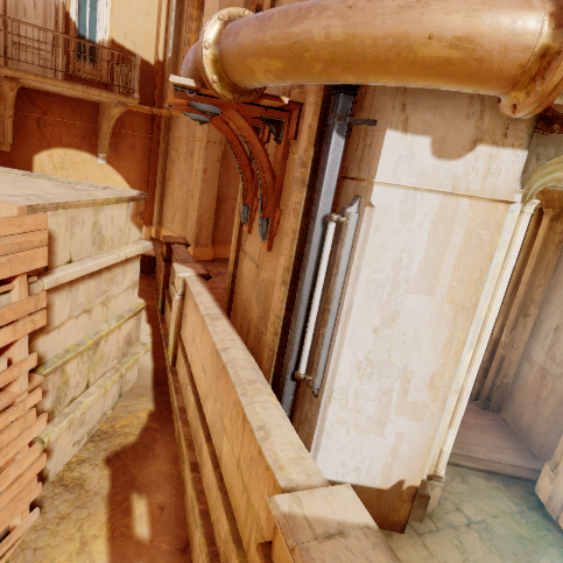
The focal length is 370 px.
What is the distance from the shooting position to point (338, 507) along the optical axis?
2.38 metres

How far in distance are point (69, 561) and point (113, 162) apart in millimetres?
11231

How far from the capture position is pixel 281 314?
141 inches

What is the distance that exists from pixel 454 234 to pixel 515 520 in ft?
10.8

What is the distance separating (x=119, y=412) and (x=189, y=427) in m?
2.19

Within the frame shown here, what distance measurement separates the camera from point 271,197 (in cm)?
413

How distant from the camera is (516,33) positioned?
2090 millimetres

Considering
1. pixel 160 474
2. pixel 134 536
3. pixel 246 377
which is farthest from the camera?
pixel 160 474

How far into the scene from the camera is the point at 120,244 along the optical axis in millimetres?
5999

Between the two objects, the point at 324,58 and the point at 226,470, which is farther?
the point at 226,470

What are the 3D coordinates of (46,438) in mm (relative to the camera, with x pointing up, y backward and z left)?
(-2061, -4727, 3104)

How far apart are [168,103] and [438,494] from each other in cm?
535

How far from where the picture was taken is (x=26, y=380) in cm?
408

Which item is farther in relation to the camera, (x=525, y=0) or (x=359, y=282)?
(x=359, y=282)

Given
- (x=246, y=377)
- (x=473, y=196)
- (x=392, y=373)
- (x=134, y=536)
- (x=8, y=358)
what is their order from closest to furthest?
(x=473, y=196)
(x=392, y=373)
(x=246, y=377)
(x=8, y=358)
(x=134, y=536)

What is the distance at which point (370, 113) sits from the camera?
298cm

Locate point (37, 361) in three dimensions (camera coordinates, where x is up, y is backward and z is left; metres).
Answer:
(-1.03, -4.59, 3.15)

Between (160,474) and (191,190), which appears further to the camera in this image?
(191,190)

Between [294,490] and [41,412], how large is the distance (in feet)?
13.1

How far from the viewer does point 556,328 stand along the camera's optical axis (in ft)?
17.3

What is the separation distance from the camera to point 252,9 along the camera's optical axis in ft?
34.5

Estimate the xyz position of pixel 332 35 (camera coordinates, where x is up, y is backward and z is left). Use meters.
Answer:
(1.56, -2.33, -0.32)

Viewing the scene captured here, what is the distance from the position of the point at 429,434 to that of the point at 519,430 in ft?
10.3
